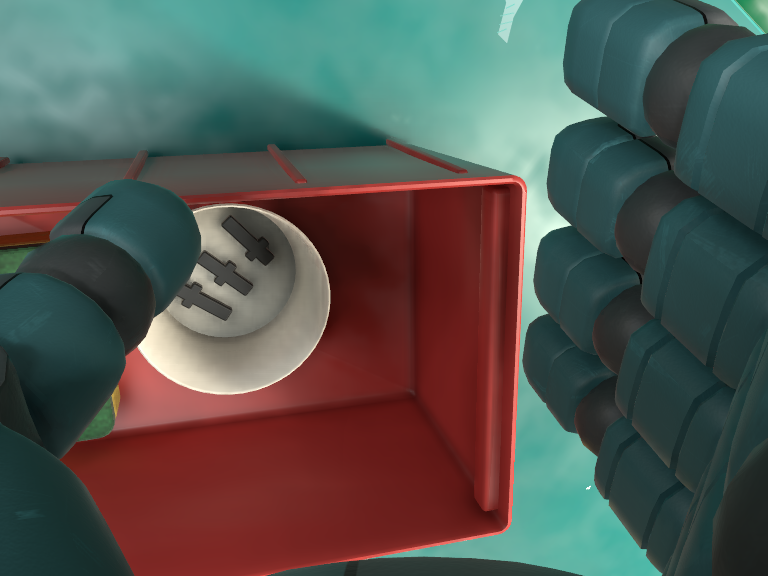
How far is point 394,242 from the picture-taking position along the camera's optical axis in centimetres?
37.3

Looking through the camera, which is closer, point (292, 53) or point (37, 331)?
point (37, 331)

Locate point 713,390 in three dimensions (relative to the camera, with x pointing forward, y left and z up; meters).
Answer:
(0.131, -0.061, -0.019)

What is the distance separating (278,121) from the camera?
13.54 inches

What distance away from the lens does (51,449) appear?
0.410 feet

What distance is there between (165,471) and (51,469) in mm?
248

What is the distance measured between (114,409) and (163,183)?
0.141 meters

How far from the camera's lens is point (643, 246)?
0.137 metres

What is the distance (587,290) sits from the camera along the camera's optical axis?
0.526ft

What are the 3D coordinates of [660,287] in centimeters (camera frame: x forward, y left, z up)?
(13.2, -5.1, 0.0)

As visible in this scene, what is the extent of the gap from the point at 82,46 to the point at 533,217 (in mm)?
240

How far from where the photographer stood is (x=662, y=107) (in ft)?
0.403

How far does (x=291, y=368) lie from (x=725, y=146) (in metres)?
0.244

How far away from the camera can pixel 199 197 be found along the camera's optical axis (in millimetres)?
224

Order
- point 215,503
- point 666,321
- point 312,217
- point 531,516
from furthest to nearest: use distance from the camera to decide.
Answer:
point 531,516 → point 312,217 → point 215,503 → point 666,321

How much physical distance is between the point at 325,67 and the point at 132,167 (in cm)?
11.3

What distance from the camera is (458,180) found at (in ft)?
0.798

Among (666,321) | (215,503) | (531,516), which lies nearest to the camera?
(666,321)

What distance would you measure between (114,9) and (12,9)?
0.135ft

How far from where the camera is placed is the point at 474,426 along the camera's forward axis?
318 millimetres

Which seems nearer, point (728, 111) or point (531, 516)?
point (728, 111)

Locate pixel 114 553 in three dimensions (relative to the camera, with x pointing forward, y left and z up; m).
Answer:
(0.096, 0.037, -0.036)
